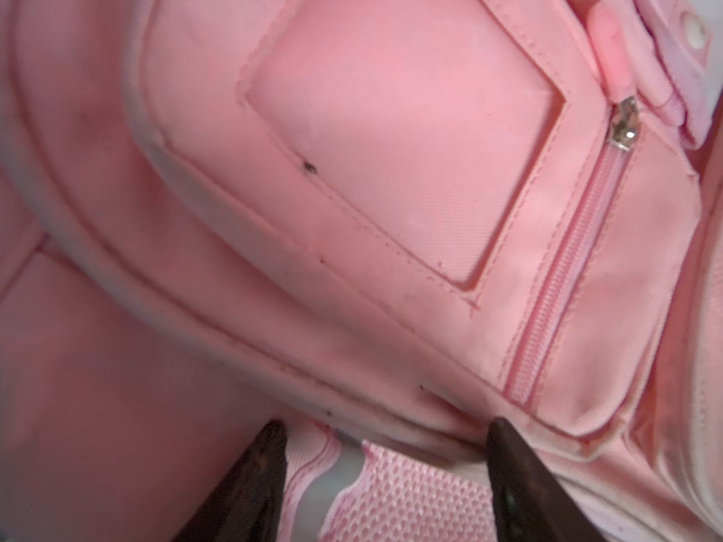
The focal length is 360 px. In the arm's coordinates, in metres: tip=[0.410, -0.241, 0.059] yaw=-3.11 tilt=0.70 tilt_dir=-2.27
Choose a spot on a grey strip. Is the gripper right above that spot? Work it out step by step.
Grey strip: at (339, 477)
Spot straight below the gripper: (380, 440)
Offset right in the picture ≈ -0.008 m
Offset up in the picture ≈ -0.012 m
Picture right, in the arm's axes = (cos(yaw), sin(yaw)) = (cos(-3.11), sin(-3.11)) = (-1.000, -0.032)
Picture up, in the arm's axes = (-sin(yaw), cos(yaw)) = (0.032, -1.000)
Move = offset right · picture right + offset up · picture up = -0.008 · (-1.000, -0.032) + (-0.012) · (0.032, -1.000) = (0.008, 0.012) m
Goal = tip + move = (0.410, -0.241) + (0.008, 0.012) = (0.418, -0.229) m
Length of the move = √(0.008² + 0.012²) = 0.014 m
Lined up (within 0.02 m)? 0.014 < 0.02, so yes
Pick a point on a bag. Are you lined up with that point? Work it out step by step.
Bag: at (388, 185)
Spot straight below the gripper: (380, 440)
Offset right in the picture ≈ -0.002 m
Offset up in the picture ≈ 0.062 m
Picture right, in the arm's axes = (cos(yaw), sin(yaw)) = (cos(-3.11), sin(-3.11)) = (-1.000, -0.032)
Picture up, in the arm's axes = (-sin(yaw), cos(yaw)) = (0.032, -1.000)
Move = offset right · picture right + offset up · picture up = -0.002 · (-1.000, -0.032) + 0.062 · (0.032, -1.000) = (0.004, -0.062) m
Goal = tip + move = (0.410, -0.241) + (0.004, -0.062) = (0.414, -0.303) m
Length of the move = √(0.004² + (-0.062)²) = 0.062 m
Lined up (within 0.02 m)? 0.062 ≥ 0.02, so no
